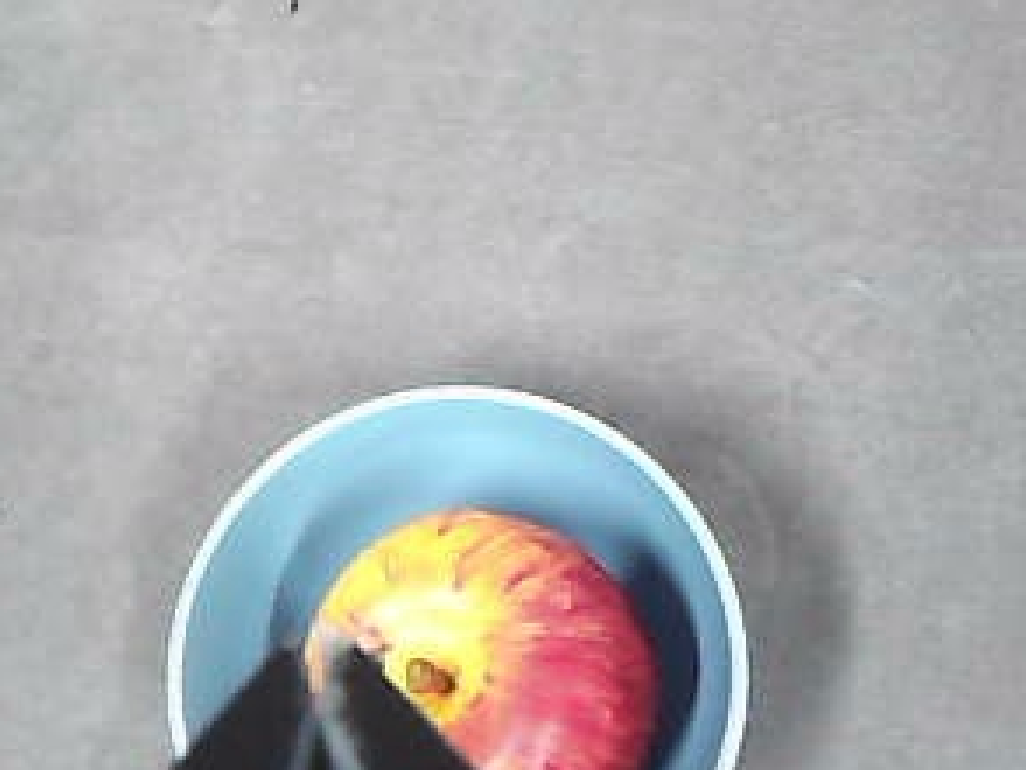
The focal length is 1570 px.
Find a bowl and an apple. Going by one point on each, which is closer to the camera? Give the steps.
Bowl: pixel (232, 596), depth ≈ 35.6 cm
Apple: pixel (498, 670), depth ≈ 31.1 cm
Depths: 31.1 < 35.6
Answer: apple
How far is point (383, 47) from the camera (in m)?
0.442
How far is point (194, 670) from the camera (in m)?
0.342
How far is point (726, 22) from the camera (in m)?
0.418
